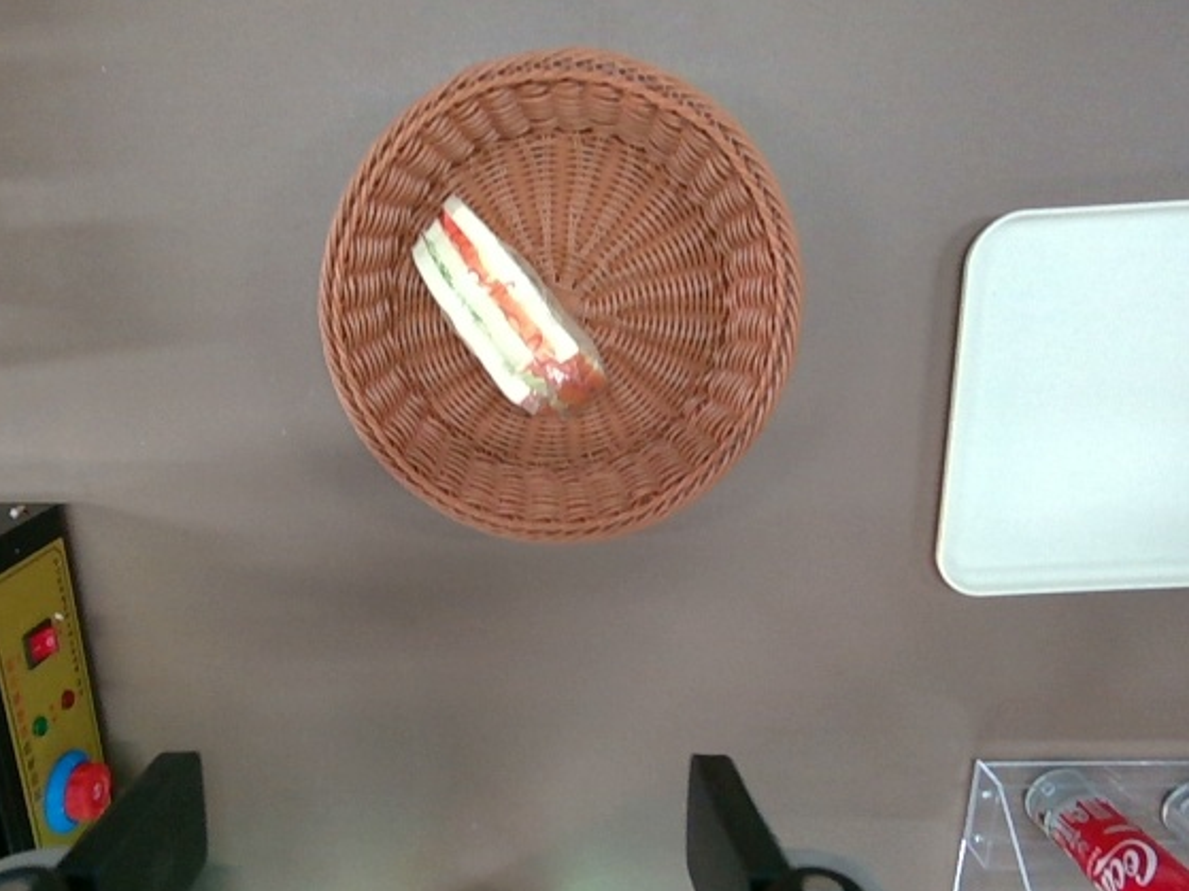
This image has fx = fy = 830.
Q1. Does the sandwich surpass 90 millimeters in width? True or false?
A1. false

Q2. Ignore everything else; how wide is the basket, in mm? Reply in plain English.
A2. Maybe 289 millimeters.

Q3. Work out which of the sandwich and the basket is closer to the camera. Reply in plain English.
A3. Pretty sure it's the sandwich.

